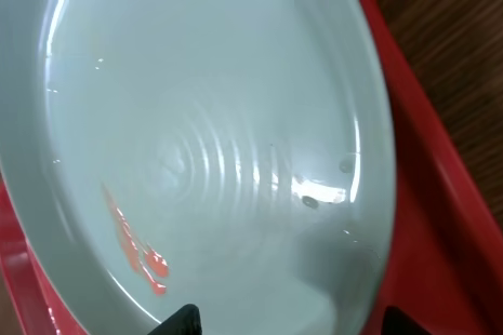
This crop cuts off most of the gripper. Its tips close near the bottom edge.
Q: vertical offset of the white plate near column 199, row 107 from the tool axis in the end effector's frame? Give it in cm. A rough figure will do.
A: It's 5 cm up.
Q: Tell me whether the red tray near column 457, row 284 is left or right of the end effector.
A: For the red tray, it's right.
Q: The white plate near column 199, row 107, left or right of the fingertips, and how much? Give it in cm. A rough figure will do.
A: 3 cm to the left, more or less.
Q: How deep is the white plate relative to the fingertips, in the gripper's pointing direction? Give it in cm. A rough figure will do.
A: The white plate: 5 cm.
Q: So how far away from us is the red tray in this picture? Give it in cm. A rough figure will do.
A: Close to 9 cm.
